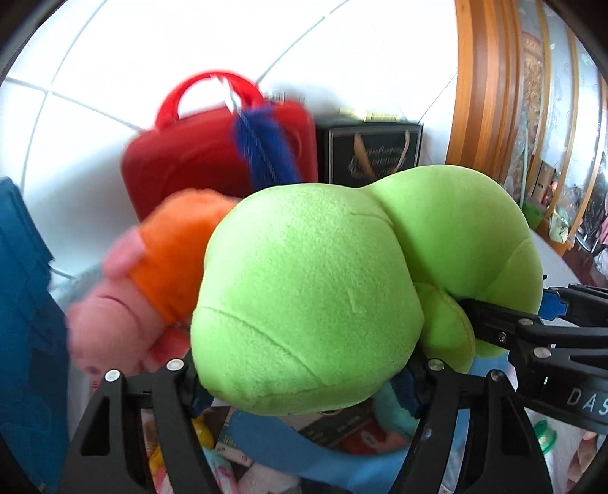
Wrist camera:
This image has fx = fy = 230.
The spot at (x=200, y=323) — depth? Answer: 7.5 centimetres.
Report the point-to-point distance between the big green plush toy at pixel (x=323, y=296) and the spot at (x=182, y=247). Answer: 12.4 centimetres.
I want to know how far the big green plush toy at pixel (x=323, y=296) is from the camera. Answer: 7.2 centimetres.
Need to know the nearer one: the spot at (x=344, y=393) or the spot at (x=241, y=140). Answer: The spot at (x=344, y=393).
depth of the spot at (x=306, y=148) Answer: 30.5 centimetres.
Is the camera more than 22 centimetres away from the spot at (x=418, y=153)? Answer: Yes.
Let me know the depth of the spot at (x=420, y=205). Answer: 9.5 centimetres.
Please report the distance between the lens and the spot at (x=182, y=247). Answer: 15.1 centimetres.
